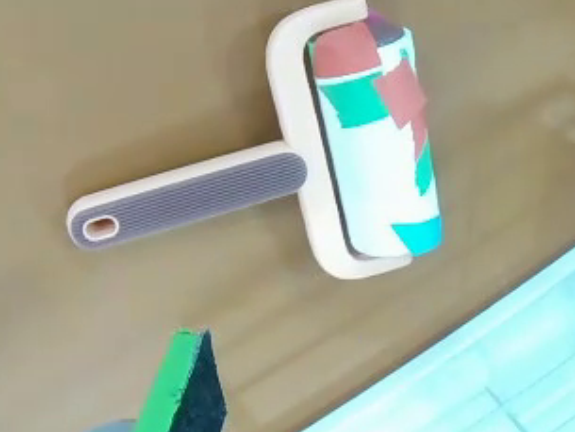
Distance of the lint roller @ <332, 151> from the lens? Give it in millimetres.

303 millimetres

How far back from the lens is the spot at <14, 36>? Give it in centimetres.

27.9 centimetres

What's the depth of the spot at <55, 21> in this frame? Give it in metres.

0.281 metres

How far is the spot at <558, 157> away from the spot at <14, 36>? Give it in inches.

11.8 inches

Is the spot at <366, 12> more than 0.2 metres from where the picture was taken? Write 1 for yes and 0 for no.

1

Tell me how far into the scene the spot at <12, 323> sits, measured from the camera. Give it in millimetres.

332 millimetres

